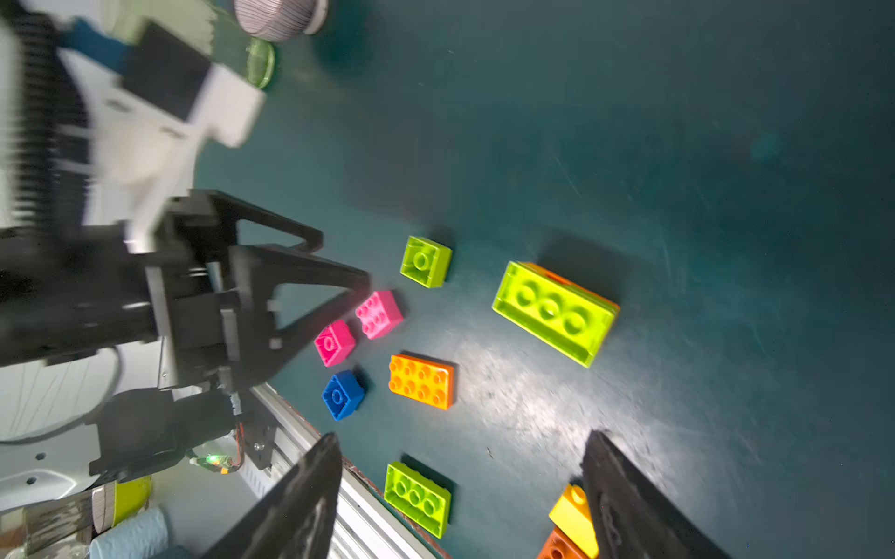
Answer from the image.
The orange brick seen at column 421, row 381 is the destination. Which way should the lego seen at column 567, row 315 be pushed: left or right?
left
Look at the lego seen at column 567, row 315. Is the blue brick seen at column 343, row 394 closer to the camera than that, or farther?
farther
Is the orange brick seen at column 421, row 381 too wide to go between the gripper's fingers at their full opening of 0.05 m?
No.
